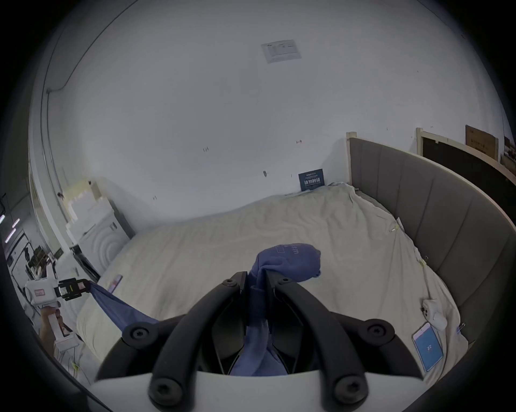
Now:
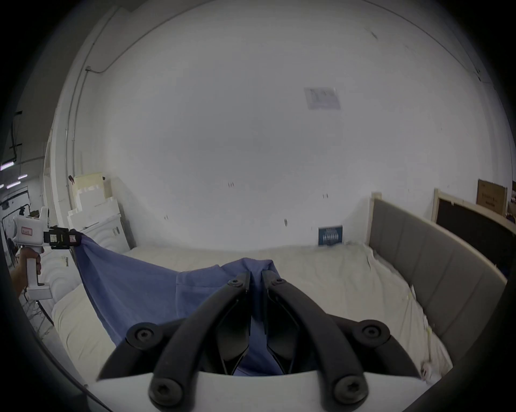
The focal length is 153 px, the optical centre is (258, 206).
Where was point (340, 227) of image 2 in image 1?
[320, 170]
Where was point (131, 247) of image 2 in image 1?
[130, 237]
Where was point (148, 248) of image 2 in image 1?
[145, 233]
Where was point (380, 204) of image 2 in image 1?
[356, 142]
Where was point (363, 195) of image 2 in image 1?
[338, 137]
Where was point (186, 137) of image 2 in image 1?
[154, 117]
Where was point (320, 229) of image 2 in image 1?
[300, 175]
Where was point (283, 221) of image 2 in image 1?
[262, 173]
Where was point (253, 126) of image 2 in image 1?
[215, 90]
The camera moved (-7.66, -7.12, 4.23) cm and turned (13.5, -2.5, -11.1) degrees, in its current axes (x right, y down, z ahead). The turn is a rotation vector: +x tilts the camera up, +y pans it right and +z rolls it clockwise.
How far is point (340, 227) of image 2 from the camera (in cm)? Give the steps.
Match in image 1: (320, 170)
Lens distortion: too large to triangulate
Depth ≈ 96.3 cm
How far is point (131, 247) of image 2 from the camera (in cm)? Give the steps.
Match in image 1: (130, 237)
Lens distortion: too large to triangulate
Depth ≈ 124.3 cm
